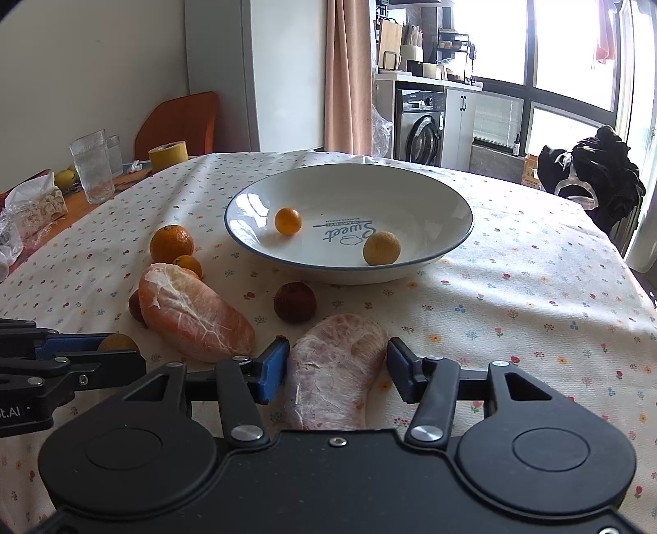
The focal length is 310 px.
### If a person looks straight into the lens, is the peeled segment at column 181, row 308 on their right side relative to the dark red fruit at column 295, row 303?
yes

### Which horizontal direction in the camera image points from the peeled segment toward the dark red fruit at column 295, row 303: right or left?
right

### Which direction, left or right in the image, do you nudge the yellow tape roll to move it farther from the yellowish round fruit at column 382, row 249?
left

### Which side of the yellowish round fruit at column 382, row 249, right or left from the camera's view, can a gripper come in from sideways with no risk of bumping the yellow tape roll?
right

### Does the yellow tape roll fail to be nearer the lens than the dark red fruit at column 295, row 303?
yes

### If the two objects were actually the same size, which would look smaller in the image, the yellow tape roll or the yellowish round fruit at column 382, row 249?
the yellow tape roll

